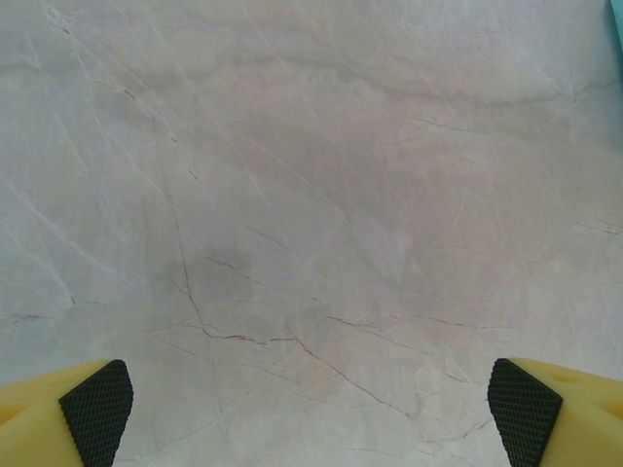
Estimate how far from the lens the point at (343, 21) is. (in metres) ~0.172 metres
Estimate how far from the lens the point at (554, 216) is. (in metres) ~0.188 metres
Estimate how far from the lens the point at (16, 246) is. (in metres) ~0.132 metres
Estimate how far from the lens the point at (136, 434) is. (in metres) ~0.135 metres
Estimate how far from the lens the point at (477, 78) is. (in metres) ~0.186 metres
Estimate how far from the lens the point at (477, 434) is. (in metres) ~0.166 metres
